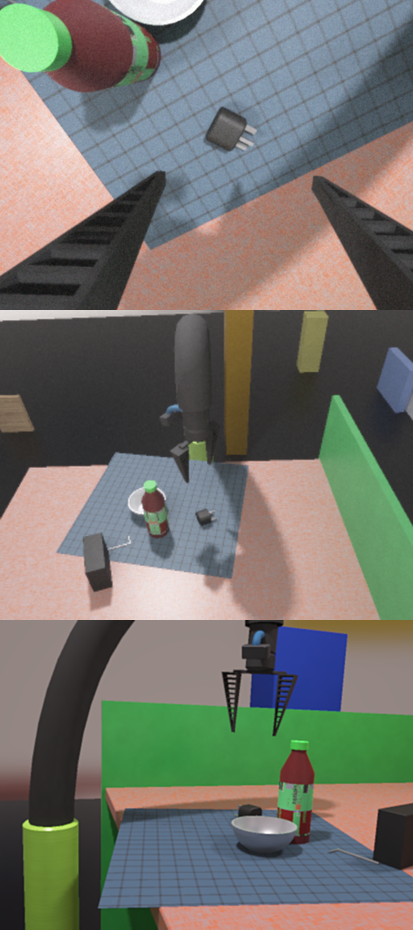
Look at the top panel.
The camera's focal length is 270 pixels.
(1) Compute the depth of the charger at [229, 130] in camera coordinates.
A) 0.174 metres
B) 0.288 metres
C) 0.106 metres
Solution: B
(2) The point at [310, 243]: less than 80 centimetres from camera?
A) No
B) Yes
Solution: B
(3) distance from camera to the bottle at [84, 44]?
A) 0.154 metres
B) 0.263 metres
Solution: A
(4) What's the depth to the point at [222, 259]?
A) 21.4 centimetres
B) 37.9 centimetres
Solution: B
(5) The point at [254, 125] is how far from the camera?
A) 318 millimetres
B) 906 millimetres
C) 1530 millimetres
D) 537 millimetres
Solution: A
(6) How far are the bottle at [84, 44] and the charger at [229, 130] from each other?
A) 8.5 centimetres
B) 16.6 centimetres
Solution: B
